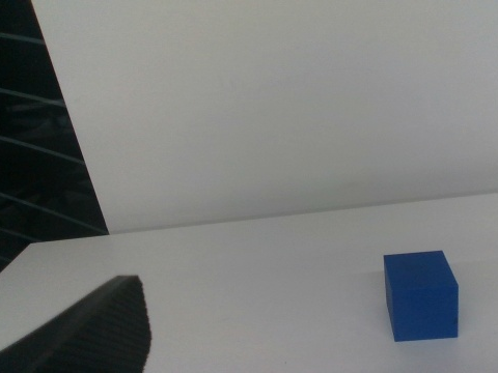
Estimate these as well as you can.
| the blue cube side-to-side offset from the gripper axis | 8 cm to the right |
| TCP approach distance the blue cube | 20 cm |
